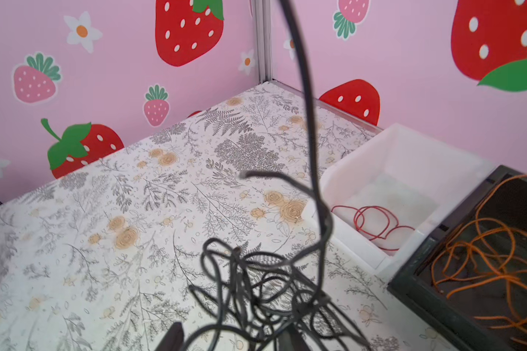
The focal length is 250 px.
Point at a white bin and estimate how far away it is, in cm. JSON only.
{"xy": [406, 174], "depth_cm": 36.7}
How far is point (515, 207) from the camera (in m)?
0.271
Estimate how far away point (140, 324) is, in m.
0.301
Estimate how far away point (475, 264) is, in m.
0.279
